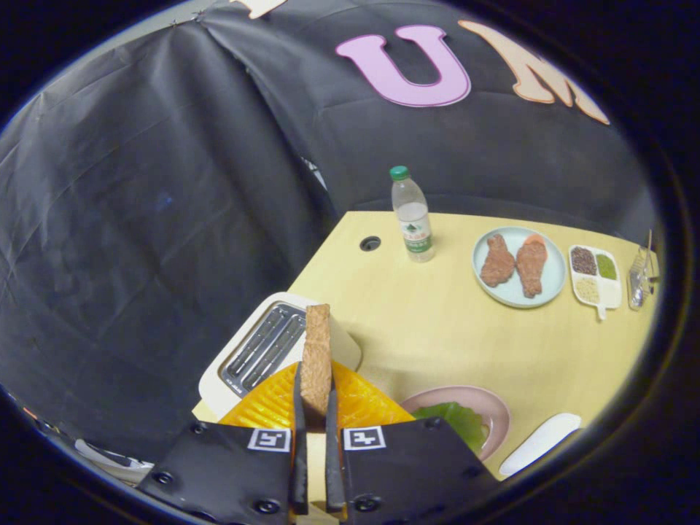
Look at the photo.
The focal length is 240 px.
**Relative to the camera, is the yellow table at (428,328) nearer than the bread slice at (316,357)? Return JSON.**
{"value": false}

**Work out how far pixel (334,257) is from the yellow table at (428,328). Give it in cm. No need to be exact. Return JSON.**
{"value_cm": 33}

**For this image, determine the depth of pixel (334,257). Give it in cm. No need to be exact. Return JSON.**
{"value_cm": 61}

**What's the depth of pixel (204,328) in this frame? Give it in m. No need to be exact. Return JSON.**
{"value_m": 0.60}

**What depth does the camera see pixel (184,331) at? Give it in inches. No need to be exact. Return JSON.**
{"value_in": 22}

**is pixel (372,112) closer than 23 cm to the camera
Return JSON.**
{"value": false}

